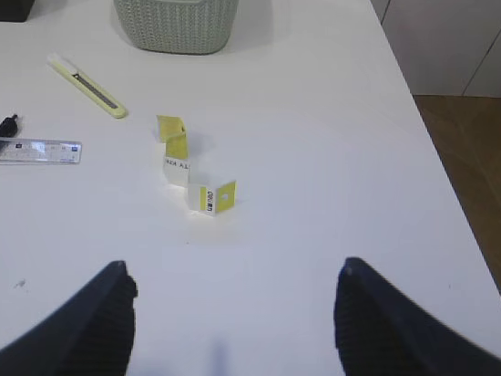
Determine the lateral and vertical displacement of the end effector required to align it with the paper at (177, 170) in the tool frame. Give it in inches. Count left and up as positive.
[1.8, -3.5]
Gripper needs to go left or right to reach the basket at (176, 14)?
left
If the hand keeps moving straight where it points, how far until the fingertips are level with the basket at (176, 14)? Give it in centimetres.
43.7
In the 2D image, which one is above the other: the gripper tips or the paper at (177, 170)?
the paper at (177, 170)
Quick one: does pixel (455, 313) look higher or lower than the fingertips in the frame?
lower
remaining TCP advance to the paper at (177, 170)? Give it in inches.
10.9
